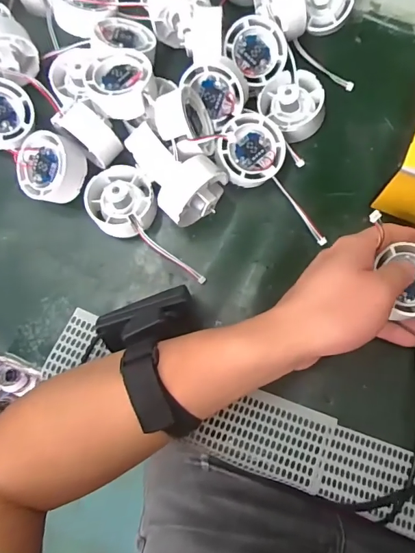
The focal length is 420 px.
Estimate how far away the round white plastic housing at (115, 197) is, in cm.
35.0
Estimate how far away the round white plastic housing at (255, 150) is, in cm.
34.9
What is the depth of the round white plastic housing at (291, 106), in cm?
35.8
